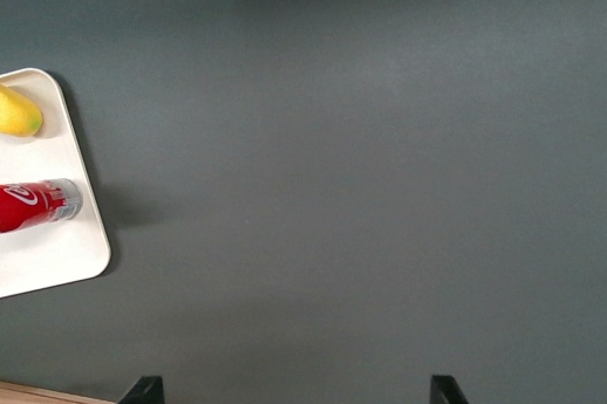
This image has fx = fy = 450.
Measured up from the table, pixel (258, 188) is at 0 millimeters.
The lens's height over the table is 560 millimeters.
